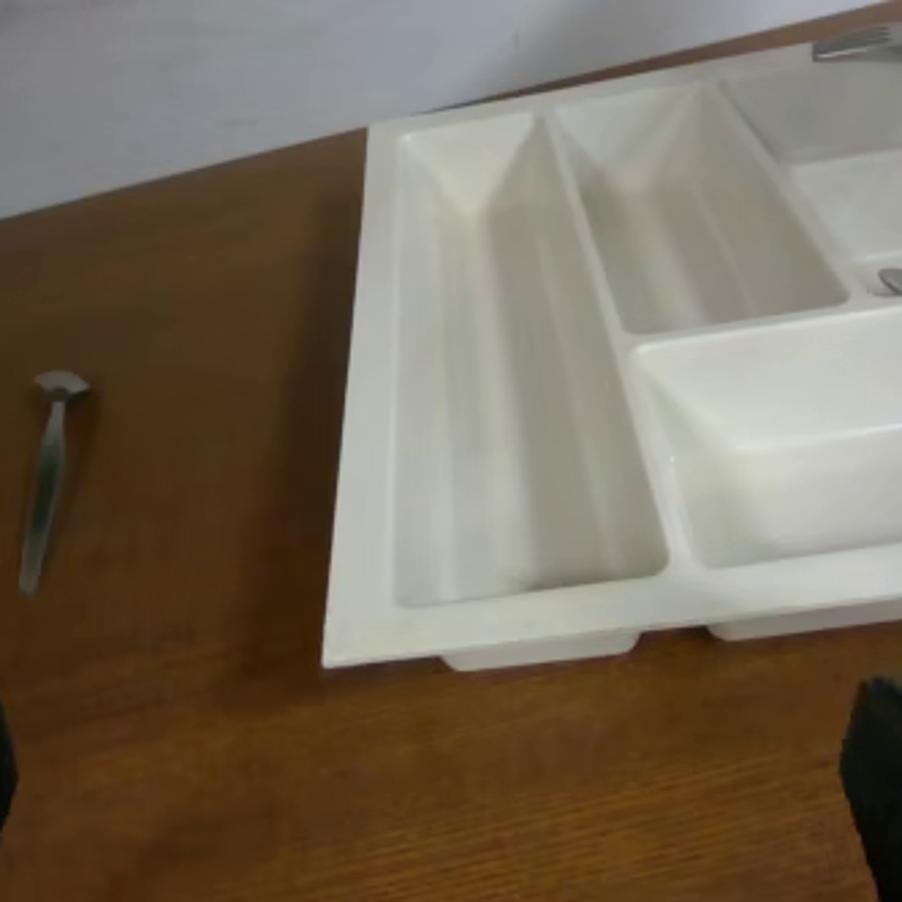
[request] How far must the fingertips go to be at the metal handle located at <47, 471> in centimetres?
[reply] Approximately 32.4 cm.
